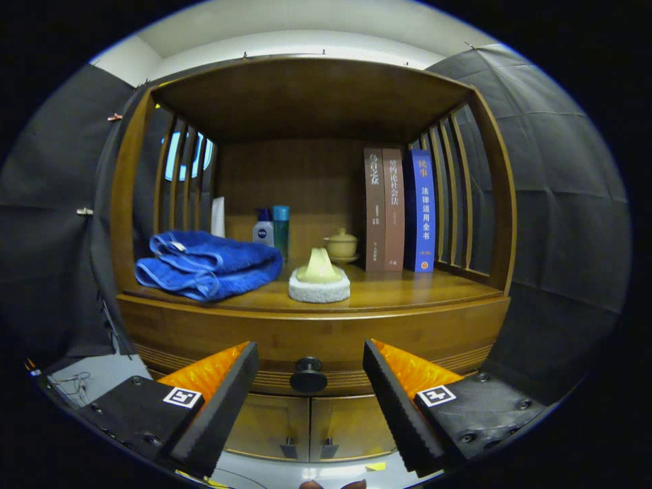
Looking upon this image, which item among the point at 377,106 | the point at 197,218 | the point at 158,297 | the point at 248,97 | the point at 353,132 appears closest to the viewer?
the point at 158,297

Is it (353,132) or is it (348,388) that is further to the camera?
(353,132)

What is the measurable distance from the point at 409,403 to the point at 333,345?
16.1 cm

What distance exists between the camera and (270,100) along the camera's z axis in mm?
323

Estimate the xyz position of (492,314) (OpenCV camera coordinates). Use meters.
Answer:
(0.219, 0.100, 0.216)

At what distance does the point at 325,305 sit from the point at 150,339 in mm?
239

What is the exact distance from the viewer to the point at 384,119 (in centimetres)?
40.9

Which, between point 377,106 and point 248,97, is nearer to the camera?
point 248,97

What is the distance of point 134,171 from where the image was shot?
0.695ft

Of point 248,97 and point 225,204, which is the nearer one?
point 248,97

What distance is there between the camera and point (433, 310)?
0.215 metres

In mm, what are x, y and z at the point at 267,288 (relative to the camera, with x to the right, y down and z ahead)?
(-79, 67, 287)

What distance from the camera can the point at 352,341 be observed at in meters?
0.212

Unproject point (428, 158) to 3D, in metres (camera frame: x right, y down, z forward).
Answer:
(0.202, -0.194, 0.374)

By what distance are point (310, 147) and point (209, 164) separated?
268mm

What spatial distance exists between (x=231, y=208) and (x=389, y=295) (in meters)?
0.460

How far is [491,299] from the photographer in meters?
0.224

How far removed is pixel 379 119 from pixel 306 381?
53.6cm

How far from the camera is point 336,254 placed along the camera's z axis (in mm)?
470

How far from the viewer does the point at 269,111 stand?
0.368 m

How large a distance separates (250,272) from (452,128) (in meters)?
0.468

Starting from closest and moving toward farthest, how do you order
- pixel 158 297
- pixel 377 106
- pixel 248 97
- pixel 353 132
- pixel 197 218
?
pixel 158 297
pixel 248 97
pixel 377 106
pixel 197 218
pixel 353 132

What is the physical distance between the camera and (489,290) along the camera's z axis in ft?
0.802
